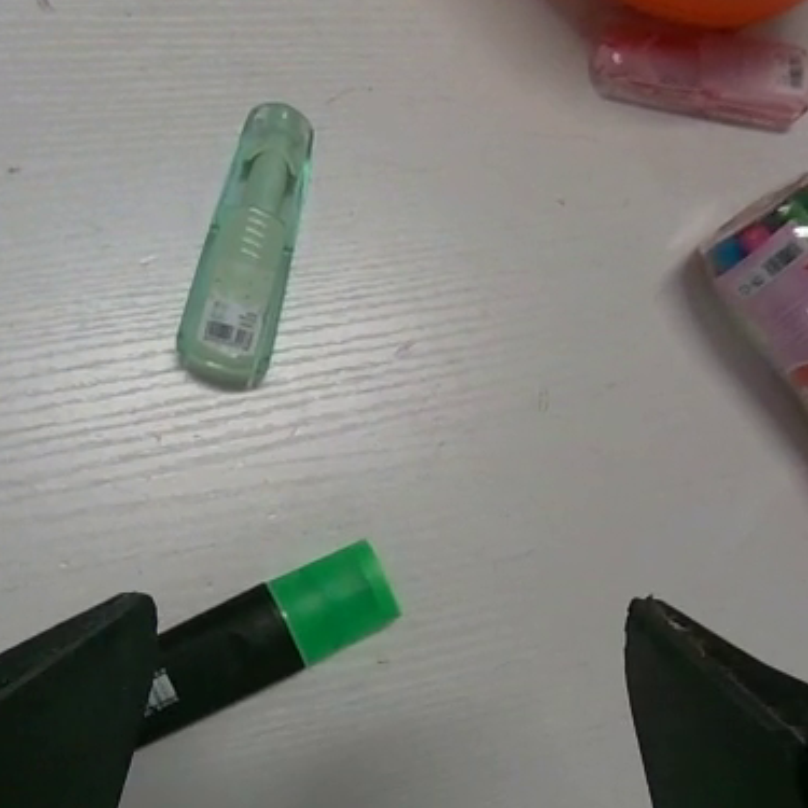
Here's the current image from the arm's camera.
<question>What forward advance puts the fingertips level with the green marker at x=229, y=326? Roughly is fine.</question>
<answer>Roughly 4 inches.</answer>
<question>how far till the fingertips are even with the black-bodied green-capped marker at x=319, y=608
Roughly is fine.</question>
<answer>Roughly 2 inches ahead of the tips.</answer>
<question>You're trying to reach the green marker at x=229, y=326. Move left or right?</question>
<answer>Left, that's it.</answer>
<question>Exercise: find the lateral displacement from the fingertips to the black-bodied green-capped marker at x=319, y=608. Roughly is fine.</question>
<answer>1 inch to the left, approximately.</answer>
